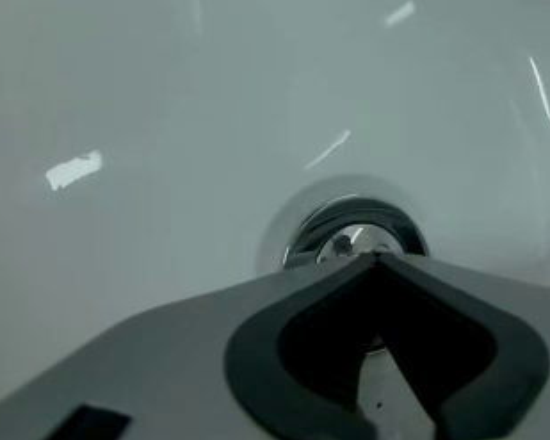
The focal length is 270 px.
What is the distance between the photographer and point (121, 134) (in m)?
0.115

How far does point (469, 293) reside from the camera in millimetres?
69

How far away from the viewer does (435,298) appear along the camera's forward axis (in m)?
0.072

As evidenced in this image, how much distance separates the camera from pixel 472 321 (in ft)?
0.186

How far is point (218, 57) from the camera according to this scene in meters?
0.113

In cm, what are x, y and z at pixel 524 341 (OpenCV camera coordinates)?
(5.0, 3.2, 4.5)

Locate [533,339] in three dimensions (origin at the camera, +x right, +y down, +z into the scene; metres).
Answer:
(0.052, 0.033, 0.044)

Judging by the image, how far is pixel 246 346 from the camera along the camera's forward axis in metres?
0.064

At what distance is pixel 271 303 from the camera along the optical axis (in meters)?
0.082

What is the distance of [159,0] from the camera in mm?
106

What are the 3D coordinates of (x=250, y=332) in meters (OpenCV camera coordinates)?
(-0.007, 0.027, 0.070)

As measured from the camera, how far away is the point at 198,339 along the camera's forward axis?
0.071 m
